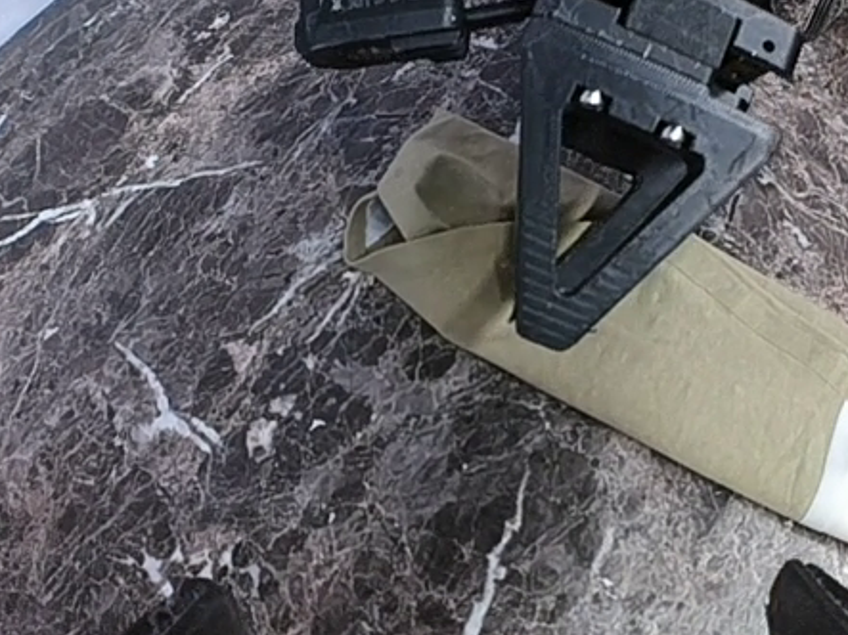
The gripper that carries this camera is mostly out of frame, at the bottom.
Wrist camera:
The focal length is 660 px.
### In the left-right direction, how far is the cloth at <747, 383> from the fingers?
The side-to-side move that centers the gripper on the cloth at <747, 383> is 3.5 in right.

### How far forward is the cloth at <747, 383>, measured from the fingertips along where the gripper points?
Looking down the gripper's axis, the fingertips are behind the cloth at <747, 383> by 5.0 in.

